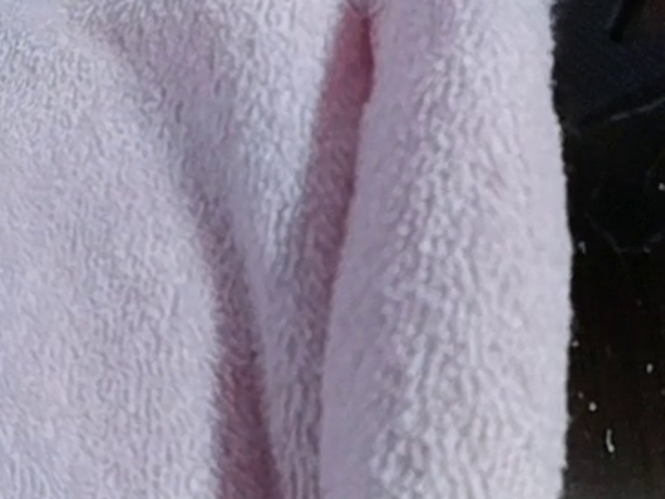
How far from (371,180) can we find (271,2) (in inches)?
1.57

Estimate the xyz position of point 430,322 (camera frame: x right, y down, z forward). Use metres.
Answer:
(0.011, 0.008, 0.067)

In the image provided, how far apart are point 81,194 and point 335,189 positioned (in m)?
0.04

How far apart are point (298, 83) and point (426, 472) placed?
0.194 feet

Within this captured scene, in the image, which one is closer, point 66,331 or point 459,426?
point 459,426

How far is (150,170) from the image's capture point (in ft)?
0.33

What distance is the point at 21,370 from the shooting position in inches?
3.50

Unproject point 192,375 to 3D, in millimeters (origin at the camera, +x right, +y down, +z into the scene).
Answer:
(-21, 18, 88)

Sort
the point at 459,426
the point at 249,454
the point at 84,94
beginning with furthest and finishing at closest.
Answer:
the point at 84,94 → the point at 249,454 → the point at 459,426

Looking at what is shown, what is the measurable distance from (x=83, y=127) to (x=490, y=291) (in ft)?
0.25

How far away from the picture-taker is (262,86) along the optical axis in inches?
3.63

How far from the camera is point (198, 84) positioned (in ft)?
0.32

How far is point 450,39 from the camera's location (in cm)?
7.9

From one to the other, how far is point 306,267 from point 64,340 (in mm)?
42

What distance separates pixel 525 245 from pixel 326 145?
33mm

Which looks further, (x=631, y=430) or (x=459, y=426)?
(x=631, y=430)

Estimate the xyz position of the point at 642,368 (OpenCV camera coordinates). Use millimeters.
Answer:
(73, 27, 130)

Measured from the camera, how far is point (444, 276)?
0.225ft

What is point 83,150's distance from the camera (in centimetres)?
10.2

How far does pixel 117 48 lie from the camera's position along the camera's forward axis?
10.7cm

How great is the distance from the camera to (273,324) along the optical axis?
3.32 inches

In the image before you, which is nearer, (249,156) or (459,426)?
(459,426)

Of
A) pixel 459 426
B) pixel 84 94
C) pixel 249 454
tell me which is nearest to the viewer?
pixel 459 426
